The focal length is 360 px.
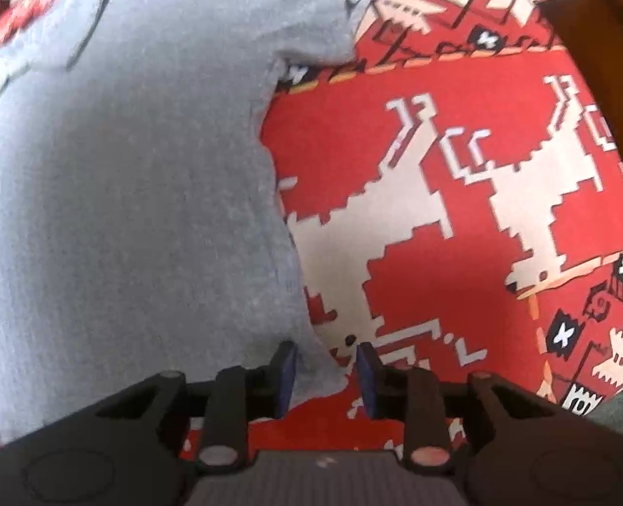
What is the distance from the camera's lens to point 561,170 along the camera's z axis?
0.167 m

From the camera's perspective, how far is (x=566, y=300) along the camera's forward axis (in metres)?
0.160

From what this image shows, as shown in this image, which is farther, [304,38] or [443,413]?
[304,38]

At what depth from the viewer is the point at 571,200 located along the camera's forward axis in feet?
0.541

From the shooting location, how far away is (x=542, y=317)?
0.160 meters

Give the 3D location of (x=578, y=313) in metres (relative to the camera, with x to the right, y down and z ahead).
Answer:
(0.148, 0.032, 0.158)

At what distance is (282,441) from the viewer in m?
0.159

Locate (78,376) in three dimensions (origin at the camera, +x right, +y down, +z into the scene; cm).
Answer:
(-13.8, 7.1, 17.2)

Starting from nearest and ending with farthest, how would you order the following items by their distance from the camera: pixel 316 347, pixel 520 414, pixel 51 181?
pixel 520 414 < pixel 316 347 < pixel 51 181

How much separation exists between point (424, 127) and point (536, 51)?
11.2 cm

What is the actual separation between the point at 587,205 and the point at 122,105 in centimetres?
28.8

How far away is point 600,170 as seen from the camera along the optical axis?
165mm

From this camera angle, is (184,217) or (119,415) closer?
(119,415)

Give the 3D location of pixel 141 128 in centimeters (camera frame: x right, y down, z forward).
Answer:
(-10.0, -7.3, 18.7)

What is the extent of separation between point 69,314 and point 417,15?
0.278 metres

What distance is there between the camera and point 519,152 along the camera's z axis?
0.170 m

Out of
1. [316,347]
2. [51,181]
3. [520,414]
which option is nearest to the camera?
[520,414]

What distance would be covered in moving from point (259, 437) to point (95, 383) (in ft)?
0.329

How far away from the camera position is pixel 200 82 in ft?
0.606

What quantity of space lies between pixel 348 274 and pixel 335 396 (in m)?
0.058

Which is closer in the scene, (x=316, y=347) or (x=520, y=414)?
(x=520, y=414)

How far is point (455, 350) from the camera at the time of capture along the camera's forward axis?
6.37 inches

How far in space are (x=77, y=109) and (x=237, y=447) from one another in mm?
245
